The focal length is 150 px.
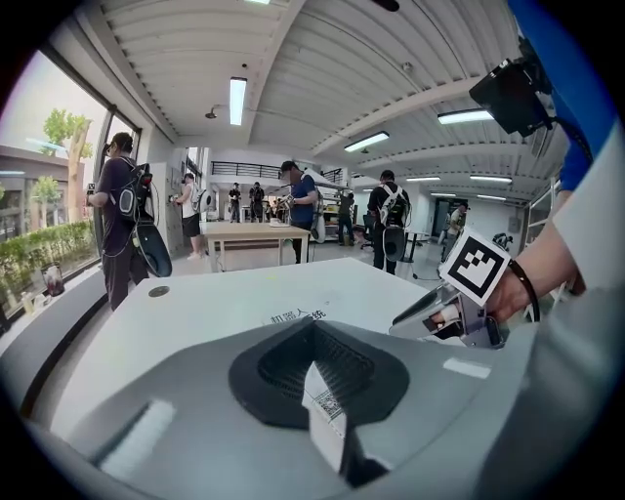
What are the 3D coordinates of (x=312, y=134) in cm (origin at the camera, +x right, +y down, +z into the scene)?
(5.3, -281.7, 309.1)

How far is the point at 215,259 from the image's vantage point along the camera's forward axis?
122.0 cm

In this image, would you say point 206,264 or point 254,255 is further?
point 254,255

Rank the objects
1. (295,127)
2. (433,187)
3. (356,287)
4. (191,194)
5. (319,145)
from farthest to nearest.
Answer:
(433,187) → (319,145) → (295,127) → (191,194) → (356,287)

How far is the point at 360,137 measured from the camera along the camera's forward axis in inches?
118.15

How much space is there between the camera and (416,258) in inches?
143.01

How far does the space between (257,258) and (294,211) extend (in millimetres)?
1660

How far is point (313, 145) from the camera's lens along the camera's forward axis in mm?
3803

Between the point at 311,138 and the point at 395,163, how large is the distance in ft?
9.173

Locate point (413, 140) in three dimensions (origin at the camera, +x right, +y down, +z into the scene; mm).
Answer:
(2401, -2539, 2558)

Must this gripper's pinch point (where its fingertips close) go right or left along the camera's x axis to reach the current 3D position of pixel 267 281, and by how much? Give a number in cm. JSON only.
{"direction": "left", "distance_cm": 12.9}

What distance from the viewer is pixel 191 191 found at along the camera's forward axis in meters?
2.192

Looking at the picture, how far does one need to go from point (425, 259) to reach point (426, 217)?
2704 millimetres

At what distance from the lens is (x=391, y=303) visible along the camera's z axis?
0.323m

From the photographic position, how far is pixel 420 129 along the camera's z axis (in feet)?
6.808

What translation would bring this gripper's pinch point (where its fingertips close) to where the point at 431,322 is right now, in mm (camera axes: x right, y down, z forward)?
(163, 52, 51)

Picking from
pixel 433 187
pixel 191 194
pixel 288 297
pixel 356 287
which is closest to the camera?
pixel 288 297

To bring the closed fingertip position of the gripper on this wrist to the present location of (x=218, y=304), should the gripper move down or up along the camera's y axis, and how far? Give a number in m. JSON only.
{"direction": "down", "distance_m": 0.066}

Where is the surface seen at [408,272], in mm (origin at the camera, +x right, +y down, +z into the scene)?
(2020, 508, 2695)

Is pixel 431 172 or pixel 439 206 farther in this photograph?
pixel 439 206

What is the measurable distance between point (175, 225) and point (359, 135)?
4.618 meters

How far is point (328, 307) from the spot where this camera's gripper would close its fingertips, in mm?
206

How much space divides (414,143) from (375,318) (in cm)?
433.4

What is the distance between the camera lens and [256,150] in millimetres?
3516

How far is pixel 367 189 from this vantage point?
17.393 ft

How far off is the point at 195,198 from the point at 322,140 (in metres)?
3.326

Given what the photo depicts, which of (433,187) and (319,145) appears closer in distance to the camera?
(319,145)
